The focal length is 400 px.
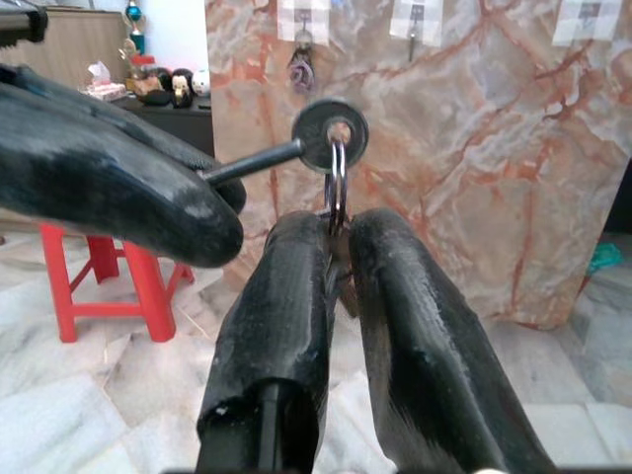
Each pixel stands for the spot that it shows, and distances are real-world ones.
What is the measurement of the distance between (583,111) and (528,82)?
128 millimetres

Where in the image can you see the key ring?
(336,188)

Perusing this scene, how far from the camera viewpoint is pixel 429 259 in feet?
0.27

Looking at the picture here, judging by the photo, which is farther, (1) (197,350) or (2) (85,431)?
(1) (197,350)

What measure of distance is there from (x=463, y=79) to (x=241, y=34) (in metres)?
0.48

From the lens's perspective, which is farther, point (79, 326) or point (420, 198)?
point (79, 326)

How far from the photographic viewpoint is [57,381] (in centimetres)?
107.8

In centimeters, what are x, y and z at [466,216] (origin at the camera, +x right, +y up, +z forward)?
(34.7, 1.8, 92.7)

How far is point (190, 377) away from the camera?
1109mm

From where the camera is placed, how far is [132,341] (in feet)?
3.99

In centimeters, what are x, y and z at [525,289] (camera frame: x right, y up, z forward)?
(51.2, -16.2, 97.3)

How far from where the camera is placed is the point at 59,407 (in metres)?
1.01

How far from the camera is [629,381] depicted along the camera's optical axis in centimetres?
113.2

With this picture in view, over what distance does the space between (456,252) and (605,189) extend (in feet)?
1.11

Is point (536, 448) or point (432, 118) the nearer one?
point (536, 448)

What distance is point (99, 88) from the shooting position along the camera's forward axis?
1.60 m

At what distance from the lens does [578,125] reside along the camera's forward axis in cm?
82.5

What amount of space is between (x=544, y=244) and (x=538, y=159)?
8.09 inches
